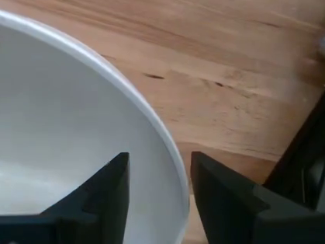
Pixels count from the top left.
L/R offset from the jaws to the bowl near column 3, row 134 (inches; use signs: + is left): +3.5
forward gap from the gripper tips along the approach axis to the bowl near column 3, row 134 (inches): 1.5
